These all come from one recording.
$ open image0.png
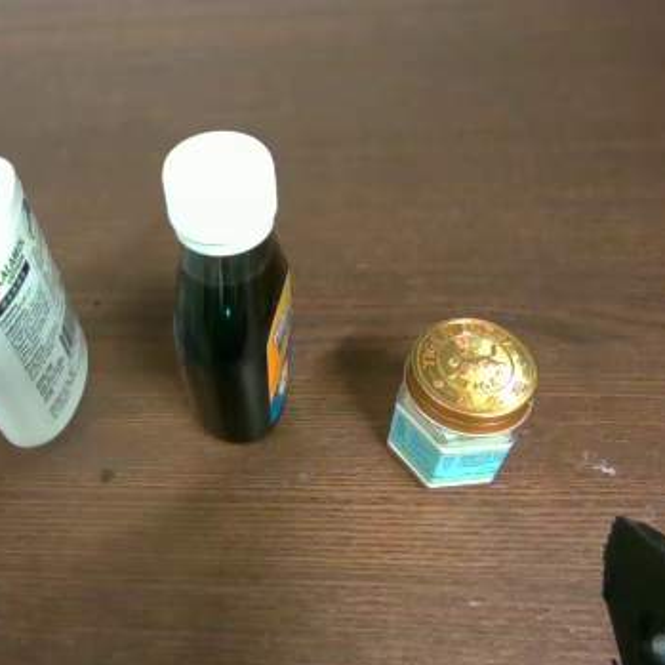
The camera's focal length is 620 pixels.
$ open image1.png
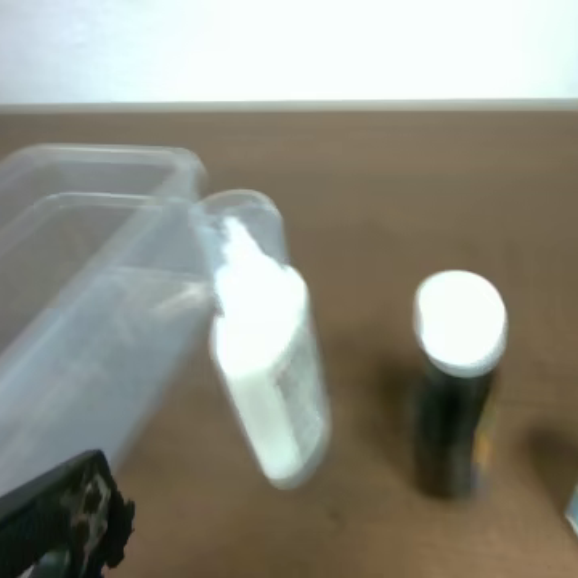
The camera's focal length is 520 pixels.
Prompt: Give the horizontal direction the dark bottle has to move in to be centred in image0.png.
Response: right

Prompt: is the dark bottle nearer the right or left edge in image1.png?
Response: right

